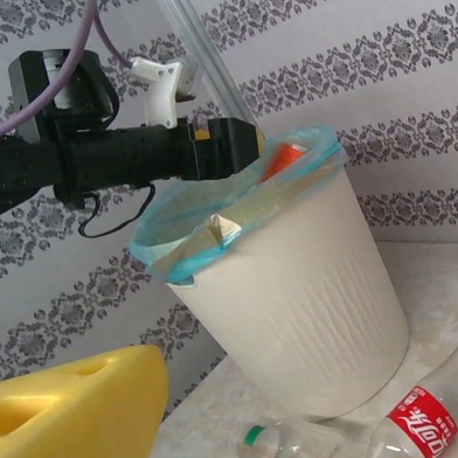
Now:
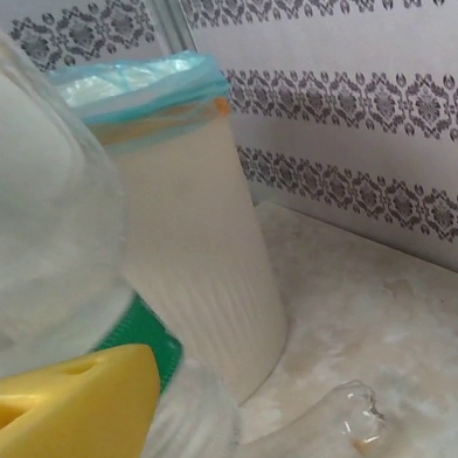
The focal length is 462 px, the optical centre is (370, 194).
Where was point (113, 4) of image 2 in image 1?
[198, 112]
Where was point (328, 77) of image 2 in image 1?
[385, 125]
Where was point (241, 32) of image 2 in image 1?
[303, 110]
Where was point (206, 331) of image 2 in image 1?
[368, 313]
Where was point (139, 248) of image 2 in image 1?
[326, 256]
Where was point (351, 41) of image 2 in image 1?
[401, 95]
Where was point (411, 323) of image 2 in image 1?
out of view
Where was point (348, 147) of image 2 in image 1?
[409, 174]
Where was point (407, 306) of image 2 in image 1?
out of view
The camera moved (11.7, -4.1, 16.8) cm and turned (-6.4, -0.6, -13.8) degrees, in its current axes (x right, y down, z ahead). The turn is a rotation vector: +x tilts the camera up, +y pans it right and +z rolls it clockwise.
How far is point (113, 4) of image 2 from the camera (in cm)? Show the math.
Match in image 1: (198, 112)
Lens distortion: small
Without the rotation = (198, 112) rotated by (6.4, 0.6, 13.8) degrees = (230, 19)
Parallax in x = 230 - 113 = 117 px
Pixels from centre = 230 - 370 = -140 px
Depth = (focal length · move right - pixels from centre · move ahead) / parallax = (462 · 11.7 - (-140) · 16.8) / 117 = (5405.4 - (-2352)) / 117 = 7757.4 / 117 = 66.3 cm
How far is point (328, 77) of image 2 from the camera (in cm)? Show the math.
Match in image 1: (385, 125)
Lens distortion: small
Without the rotation = (385, 125) rotated by (6.4, 0.6, 13.8) degrees = (413, 78)
Parallax in x = 413 - 328 = 85 px
Pixels from centre = 413 - 370 = 43 px
Depth = (focal length · move right - pixels from centre · move ahead) / parallax = (462 · 11.7 - 43 · 16.8) / 85 = (5405.4 - 722.4) / 85 = 4683 / 85 = 55.1 cm
